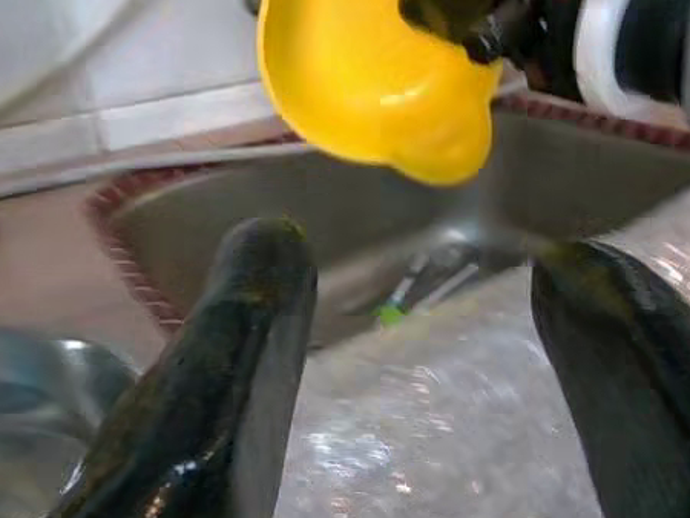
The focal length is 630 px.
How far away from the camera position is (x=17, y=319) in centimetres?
30.6

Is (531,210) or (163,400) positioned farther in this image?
(531,210)

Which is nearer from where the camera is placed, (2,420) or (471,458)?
(471,458)

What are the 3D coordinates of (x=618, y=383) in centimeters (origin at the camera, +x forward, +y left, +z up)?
(7.2, -3.3, -1.5)

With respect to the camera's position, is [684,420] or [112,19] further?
[112,19]

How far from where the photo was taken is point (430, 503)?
0.486ft

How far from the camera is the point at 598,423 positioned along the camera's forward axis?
0.080m

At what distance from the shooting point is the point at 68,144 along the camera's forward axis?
1.709 feet

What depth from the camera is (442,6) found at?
252 millimetres

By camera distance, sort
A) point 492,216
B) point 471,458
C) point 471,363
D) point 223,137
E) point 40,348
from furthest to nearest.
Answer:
point 492,216 > point 223,137 > point 40,348 > point 471,363 > point 471,458

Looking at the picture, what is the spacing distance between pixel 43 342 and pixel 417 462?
151 mm

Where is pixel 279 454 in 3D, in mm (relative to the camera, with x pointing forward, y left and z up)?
(77, 8, -24)

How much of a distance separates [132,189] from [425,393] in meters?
0.362

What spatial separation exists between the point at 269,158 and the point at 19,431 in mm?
332

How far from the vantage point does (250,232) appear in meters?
0.100

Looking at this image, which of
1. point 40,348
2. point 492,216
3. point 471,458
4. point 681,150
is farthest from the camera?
point 492,216

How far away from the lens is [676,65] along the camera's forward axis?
7.49 inches

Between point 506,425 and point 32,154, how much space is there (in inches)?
18.61

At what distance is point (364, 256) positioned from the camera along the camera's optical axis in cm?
61.2

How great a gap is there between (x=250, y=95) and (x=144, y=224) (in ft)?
0.641

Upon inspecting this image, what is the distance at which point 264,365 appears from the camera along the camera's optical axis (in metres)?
0.069

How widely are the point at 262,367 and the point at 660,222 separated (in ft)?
0.782

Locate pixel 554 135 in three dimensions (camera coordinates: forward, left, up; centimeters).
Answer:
(57.3, -20.0, 11.8)
